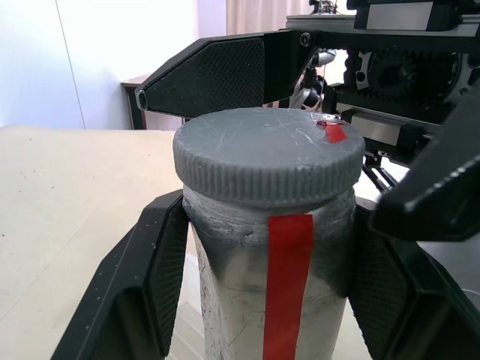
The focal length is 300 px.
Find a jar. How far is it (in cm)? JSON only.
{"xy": [262, 278], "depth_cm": 6.9}
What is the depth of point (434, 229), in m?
0.050
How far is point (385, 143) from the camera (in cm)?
11.2
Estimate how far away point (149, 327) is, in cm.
6.3
